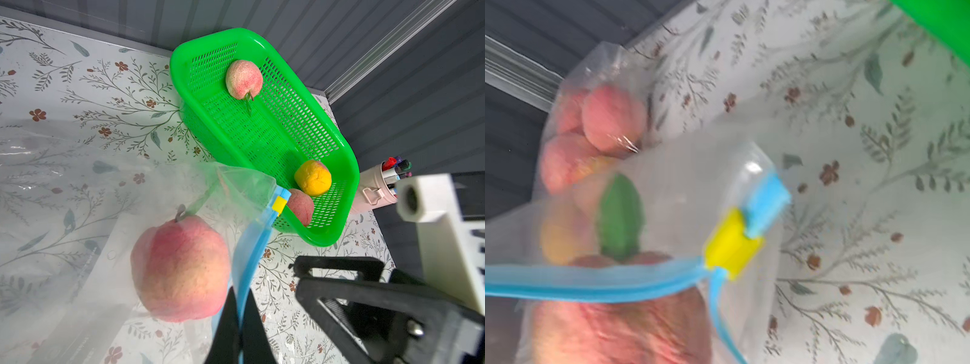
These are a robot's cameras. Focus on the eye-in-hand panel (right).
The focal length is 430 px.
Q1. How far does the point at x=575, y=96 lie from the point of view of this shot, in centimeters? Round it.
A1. roughly 50cm

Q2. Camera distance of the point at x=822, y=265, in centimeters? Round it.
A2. roughly 29cm

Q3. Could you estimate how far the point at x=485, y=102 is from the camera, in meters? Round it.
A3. roughly 0.70m

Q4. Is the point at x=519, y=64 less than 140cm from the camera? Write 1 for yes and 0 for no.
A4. 1

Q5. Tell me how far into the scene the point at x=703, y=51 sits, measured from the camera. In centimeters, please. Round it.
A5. roughly 48cm

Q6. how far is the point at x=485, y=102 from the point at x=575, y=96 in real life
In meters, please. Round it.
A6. roughly 0.29m

